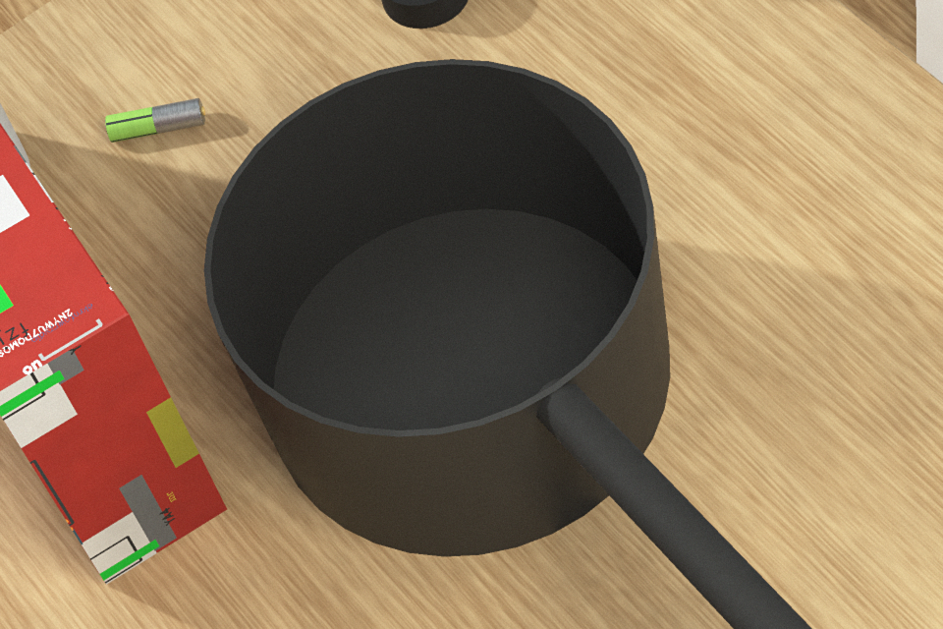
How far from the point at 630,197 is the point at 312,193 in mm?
155

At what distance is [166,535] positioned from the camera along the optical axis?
1117 millimetres

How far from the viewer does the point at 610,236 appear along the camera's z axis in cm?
115.9

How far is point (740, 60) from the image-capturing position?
122.8 cm

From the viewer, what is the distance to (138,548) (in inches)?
43.79

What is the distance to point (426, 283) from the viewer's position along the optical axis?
3.865 feet

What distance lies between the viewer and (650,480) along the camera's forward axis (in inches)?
37.77

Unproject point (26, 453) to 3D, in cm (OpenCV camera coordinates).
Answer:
(-18.8, 5.9, 101.7)

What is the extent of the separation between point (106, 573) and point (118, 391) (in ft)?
0.41

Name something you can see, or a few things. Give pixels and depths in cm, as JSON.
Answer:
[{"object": "pot", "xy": [461, 312], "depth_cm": 116.6}]

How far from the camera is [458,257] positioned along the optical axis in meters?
1.18

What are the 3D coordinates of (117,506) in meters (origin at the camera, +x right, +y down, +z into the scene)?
(-0.159, 0.086, 1.080)

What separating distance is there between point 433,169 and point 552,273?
0.252ft

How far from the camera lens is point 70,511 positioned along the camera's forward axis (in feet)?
3.49

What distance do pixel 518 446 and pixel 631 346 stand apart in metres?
0.07

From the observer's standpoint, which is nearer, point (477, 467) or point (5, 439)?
point (477, 467)

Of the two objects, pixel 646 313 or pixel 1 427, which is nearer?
pixel 646 313

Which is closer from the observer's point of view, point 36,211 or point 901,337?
point 36,211
